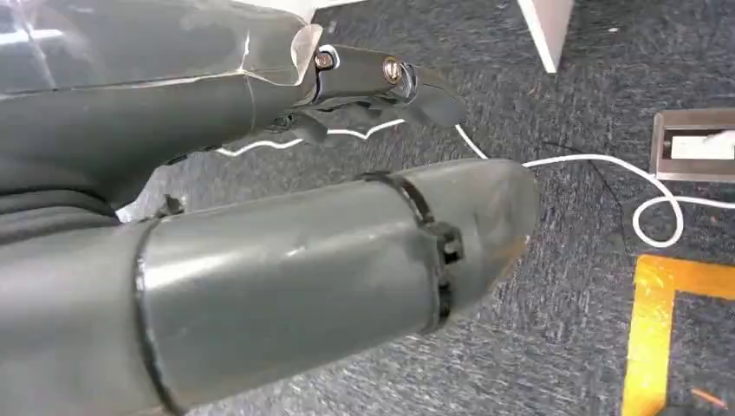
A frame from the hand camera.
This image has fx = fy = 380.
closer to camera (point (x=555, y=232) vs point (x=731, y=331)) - Point (x=731, y=331).
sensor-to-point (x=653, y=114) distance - 0.61 metres.
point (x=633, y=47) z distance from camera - 0.66 metres.
